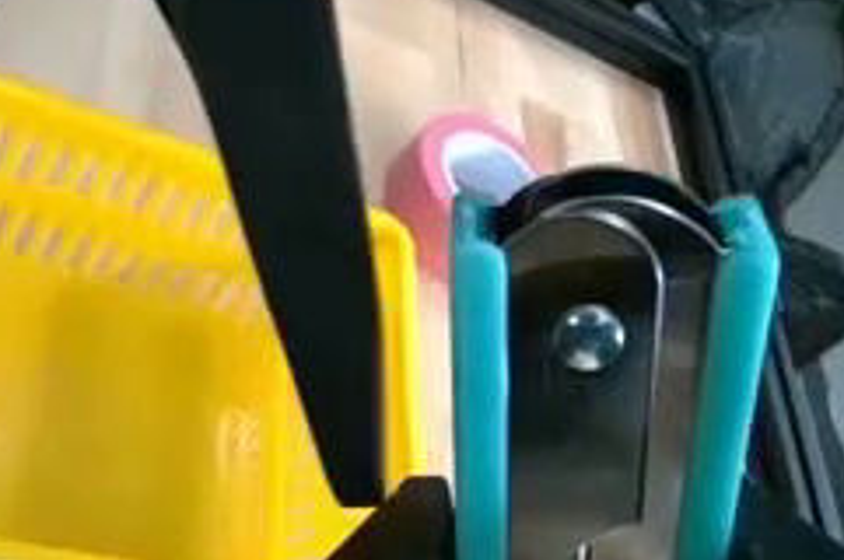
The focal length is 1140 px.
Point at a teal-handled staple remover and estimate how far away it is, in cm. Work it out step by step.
Pixel: (607, 274)
Opposite edges: (458, 499), (735, 501)
Size in the image = sqrt((735 - 458)^2 + (501 - 499)^2) = 277 px
True size: about 2.1 cm
Distance = focal length * true size / size in the image = 1140 * 2.1 / 277 = 8.6 cm
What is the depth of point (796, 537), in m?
0.090
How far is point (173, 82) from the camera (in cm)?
36.7
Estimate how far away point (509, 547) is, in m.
0.092
